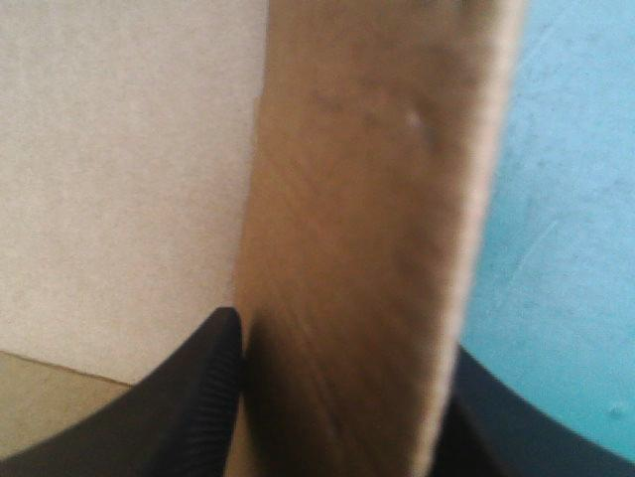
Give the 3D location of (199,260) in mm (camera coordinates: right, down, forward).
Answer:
(-40, 15, 167)

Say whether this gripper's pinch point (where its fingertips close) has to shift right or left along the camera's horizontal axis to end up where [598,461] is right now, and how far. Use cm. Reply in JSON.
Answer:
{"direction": "right", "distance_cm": 3.5}

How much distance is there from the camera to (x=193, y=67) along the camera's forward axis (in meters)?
0.153

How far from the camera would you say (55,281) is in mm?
176

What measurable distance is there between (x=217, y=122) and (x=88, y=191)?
51 mm

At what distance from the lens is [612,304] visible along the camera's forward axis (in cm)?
15.5

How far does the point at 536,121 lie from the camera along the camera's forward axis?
0.147 metres

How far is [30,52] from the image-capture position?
15.9 cm

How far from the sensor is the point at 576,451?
0.217 ft

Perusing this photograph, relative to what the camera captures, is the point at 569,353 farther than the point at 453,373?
Yes

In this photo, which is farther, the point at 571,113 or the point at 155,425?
the point at 571,113

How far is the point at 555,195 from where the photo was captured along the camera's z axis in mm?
151

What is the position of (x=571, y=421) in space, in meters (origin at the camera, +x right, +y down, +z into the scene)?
(0.085, 0.069, 0.165)

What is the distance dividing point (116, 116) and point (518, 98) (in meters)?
0.125

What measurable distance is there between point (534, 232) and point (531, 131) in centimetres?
3.1

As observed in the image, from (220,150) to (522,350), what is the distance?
0.118 m

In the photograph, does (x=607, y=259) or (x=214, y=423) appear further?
(x=607, y=259)

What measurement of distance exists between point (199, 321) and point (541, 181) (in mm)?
121

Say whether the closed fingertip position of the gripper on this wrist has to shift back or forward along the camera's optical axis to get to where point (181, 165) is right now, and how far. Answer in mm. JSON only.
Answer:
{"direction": "forward", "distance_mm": 38}

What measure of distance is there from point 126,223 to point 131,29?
0.204 feet

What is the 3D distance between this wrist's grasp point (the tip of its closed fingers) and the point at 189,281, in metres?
0.066

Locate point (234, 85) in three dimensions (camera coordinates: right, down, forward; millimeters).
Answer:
(-25, -40, 152)

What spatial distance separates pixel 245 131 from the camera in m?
0.155

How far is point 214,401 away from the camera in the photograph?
0.310 feet

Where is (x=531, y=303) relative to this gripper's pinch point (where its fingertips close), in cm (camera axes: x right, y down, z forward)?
(6.8, -0.4, 3.7)
